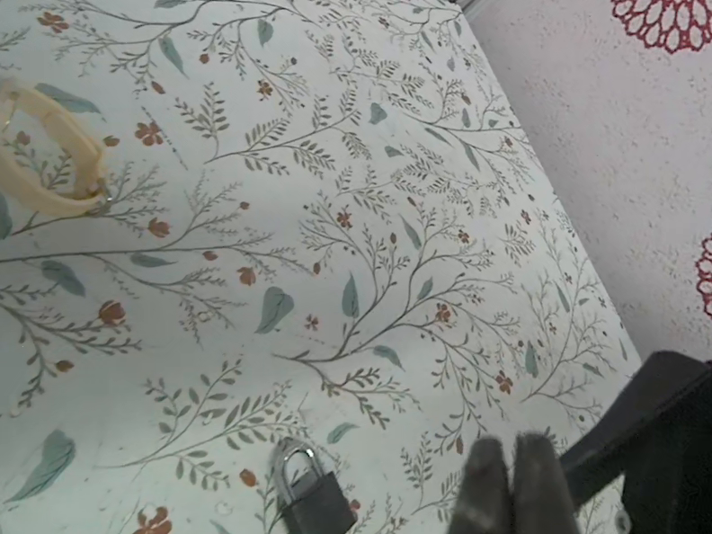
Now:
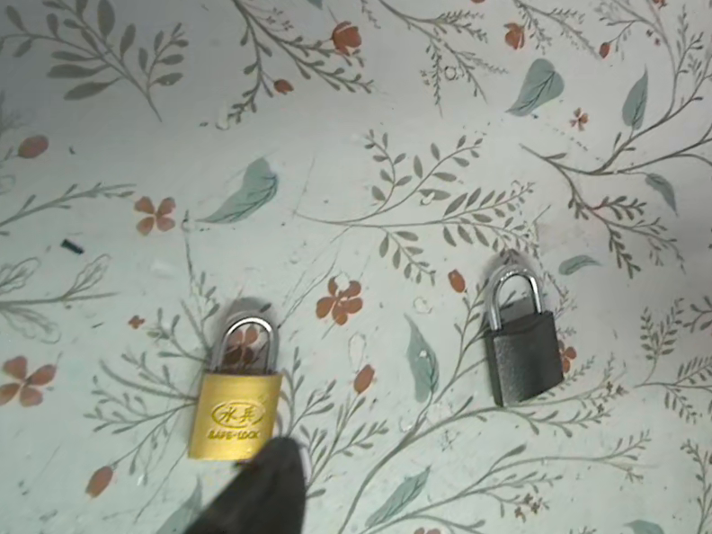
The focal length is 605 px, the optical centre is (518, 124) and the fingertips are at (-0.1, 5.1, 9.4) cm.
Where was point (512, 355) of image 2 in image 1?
[309, 516]
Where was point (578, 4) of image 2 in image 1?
[288, 241]
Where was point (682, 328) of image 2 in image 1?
[434, 454]
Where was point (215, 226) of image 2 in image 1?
[23, 502]
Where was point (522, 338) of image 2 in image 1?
[314, 499]
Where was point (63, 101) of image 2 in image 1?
out of view
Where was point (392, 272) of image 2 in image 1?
[191, 489]
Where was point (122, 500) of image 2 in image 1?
out of view
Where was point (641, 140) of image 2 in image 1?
[362, 324]
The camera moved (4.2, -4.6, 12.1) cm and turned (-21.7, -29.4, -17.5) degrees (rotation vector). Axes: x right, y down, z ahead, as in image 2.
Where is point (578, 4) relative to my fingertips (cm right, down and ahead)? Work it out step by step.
Match in image 1: (288, 241)
Lens distortion: small, but non-square pixels can throw off triangulation
Depth by eye ≈ 30.0 cm
Right of the camera ≈ 3.0 cm
Down from the camera ≈ -5.6 cm
From the fingertips = (right, down, depth) - fingertips = (3.0, -5.6, 30.0) - (-0.1, 5.1, 9.4) = (3.1, -10.7, 20.6) cm
If I closed now, would that point be between the fingertips? no
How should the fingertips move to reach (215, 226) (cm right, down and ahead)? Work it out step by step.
Match in image 1: (23, 502)
Lens distortion: small
Without the rotation = (23, 502) rotated by (21.7, 29.4, 17.5) degrees = (403, 113)
Parallax in x = 403 - 215 = 188 px
Pixels from centre = 403 - 518 = -115 px
Depth = (focal length × move right - pixels from centre × move ahead) / parallax = (605 × 4.2 - (-115) × 12.1) / 188 = (2541 - (-1391.5)) / 188 = 3932.5 / 188 = 20.9 cm
Right of the camera ≈ -10.4 cm
Down from the camera ≈ 3.3 cm
From the fingertips = (right, down, depth) - fingertips = (-10.4, 3.3, 20.9) - (-0.1, 5.1, 9.4) = (-10.3, -1.8, 11.5) cm
If I closed now, would that point be between the fingertips? no
